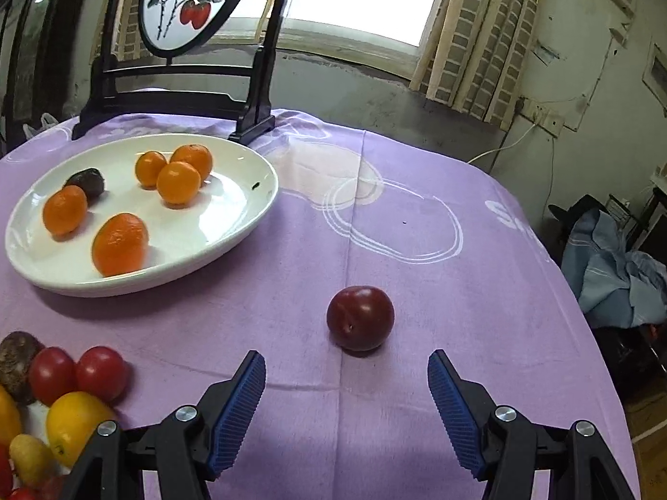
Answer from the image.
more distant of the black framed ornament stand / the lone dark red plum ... The black framed ornament stand
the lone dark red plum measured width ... 3.8 centimeters
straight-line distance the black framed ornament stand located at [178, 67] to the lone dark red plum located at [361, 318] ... 45.5 centimeters
